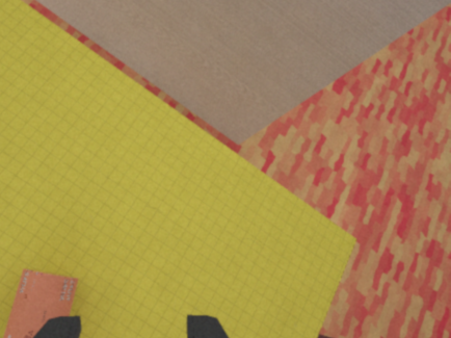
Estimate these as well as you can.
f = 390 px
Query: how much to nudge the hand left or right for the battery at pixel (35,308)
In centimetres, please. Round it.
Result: 7 cm to the left or so.
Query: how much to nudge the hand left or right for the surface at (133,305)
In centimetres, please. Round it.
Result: 2 cm to the left or so.
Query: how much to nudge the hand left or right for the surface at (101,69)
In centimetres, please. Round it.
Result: 4 cm to the left or so.
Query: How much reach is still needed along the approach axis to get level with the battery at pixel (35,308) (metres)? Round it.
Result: Looks like 0.09 m.
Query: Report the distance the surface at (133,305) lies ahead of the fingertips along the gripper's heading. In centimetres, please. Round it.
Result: Close to 13 cm.
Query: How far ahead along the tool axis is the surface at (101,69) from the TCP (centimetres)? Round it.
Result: It's 22 cm.
